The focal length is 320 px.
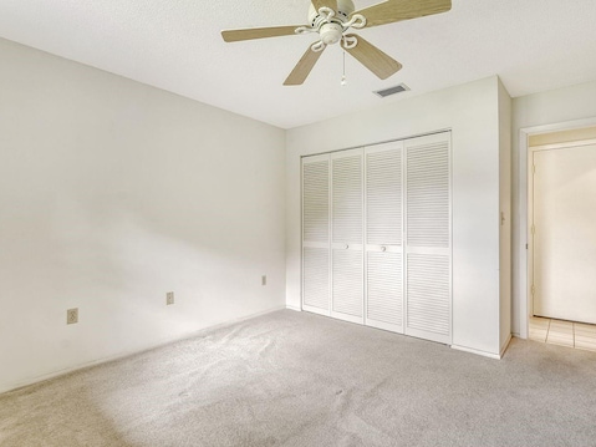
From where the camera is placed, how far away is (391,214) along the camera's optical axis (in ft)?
11.2

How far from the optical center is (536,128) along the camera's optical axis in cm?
315

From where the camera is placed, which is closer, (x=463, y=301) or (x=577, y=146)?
(x=463, y=301)

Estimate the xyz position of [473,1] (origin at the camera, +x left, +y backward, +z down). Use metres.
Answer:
(-0.98, -1.83, -1.24)

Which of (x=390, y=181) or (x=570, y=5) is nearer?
(x=570, y=5)

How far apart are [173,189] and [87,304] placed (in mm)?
1227

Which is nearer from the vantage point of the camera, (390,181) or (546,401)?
(546,401)

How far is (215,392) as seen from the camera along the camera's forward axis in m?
2.17

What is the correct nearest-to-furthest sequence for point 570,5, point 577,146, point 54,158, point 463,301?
point 570,5, point 54,158, point 463,301, point 577,146

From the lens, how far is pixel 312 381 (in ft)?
7.64

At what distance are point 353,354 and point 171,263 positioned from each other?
1.89 m

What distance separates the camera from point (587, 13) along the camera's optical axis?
6.37ft

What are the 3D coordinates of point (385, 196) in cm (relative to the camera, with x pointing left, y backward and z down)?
(-92, -345, -29)

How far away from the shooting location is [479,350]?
2.84 m

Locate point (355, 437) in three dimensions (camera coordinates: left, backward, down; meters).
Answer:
(-0.30, -1.73, 1.14)

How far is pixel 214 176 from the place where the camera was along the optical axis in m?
3.50

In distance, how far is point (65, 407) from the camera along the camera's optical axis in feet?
6.49

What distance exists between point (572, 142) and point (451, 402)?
3345 mm

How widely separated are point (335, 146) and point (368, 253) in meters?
1.32

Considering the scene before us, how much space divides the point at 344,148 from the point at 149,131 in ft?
6.82

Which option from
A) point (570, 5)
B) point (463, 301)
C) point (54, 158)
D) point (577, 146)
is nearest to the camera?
point (570, 5)

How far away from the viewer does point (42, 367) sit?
7.57ft

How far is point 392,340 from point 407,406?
45.0 inches
